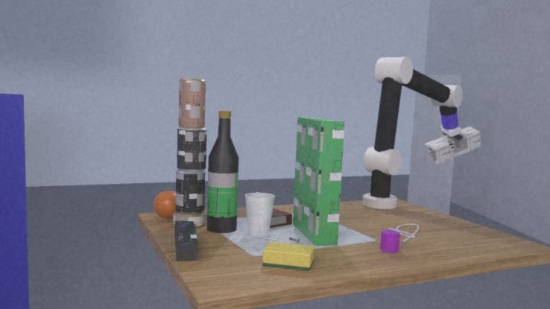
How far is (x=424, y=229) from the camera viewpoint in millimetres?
1339

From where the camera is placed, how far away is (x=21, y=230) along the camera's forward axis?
1.576 m

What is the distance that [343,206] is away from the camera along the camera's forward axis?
1597mm

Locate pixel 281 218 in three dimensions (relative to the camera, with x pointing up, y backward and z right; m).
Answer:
(-0.171, -1.314, 0.017)

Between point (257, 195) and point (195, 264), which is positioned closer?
point (195, 264)

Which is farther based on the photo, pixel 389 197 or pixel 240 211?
pixel 389 197

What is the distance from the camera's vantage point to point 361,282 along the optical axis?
3.117ft

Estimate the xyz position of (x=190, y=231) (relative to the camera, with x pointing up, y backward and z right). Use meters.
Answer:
(-0.172, -1.097, -0.187)

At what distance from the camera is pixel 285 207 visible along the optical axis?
5.099ft

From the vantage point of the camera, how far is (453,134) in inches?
75.99

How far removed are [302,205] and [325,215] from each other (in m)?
0.121

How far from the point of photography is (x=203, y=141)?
4.151 feet

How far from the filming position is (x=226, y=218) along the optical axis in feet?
4.031

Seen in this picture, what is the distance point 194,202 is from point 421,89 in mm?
911

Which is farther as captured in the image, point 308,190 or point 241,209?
point 241,209

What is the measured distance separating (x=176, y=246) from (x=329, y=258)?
32.3cm

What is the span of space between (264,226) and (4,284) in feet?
3.096
